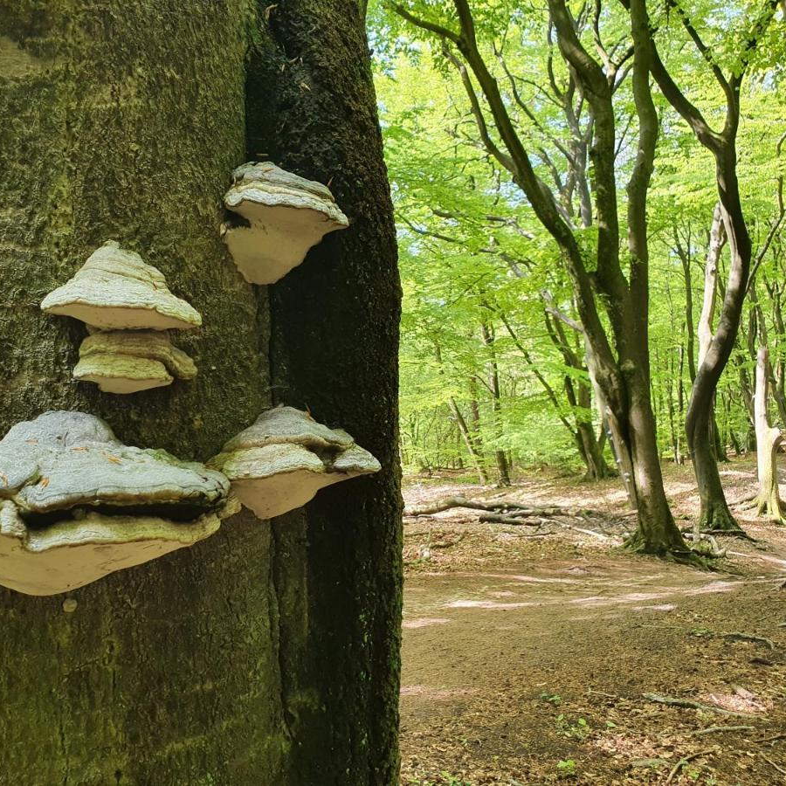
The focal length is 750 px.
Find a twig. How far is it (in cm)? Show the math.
Position in the image: (692, 704)
Endpoints: (643, 695), (752, 716)
Span in the image = sqrt((752 - 643)^2 + (716 - 695)^2) = 111 px
True span: about 56.5 cm
Distance from the camera = focal length * true span / span in the image = 750 * 56.5 / 111 = 381.8 cm
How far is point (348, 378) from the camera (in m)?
2.460
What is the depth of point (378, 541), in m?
2.489
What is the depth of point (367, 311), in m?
2.483
